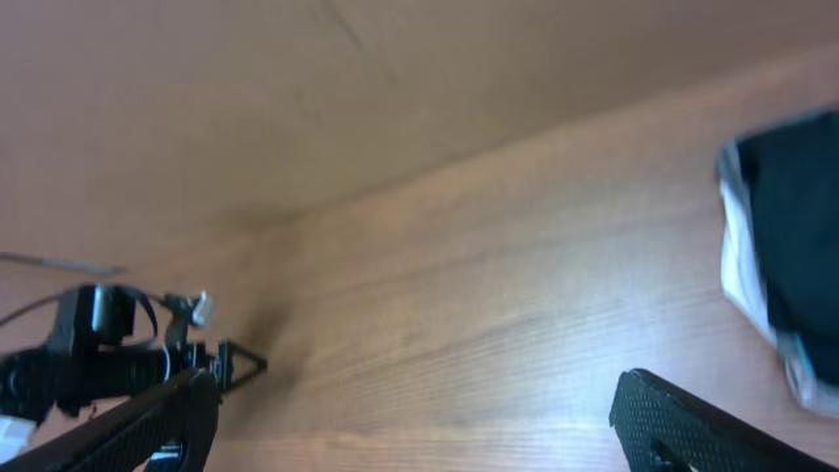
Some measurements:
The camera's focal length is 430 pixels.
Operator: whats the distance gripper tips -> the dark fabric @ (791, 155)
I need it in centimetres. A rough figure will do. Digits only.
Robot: 38
